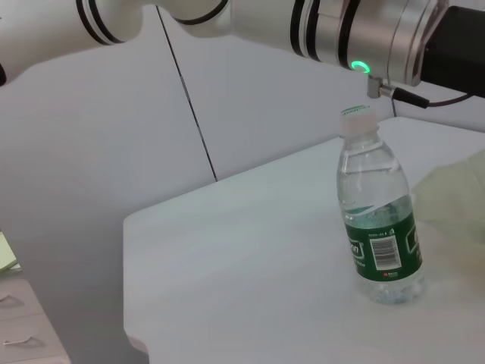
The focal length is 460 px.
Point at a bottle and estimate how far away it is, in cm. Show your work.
Location: (374, 199)
Endpoints: (355, 107), (397, 304)
Span in pixels = sqrt((397 - 355)^2 + (304 - 107)^2) = 201 px
Physical span ≈ 18.1 cm
Depth = focal length * physical span / span in pixels = 460 * 18.1 / 201 = 41.4 cm
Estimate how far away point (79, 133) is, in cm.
82.9
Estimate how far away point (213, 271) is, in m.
0.576
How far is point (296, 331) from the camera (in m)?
0.423
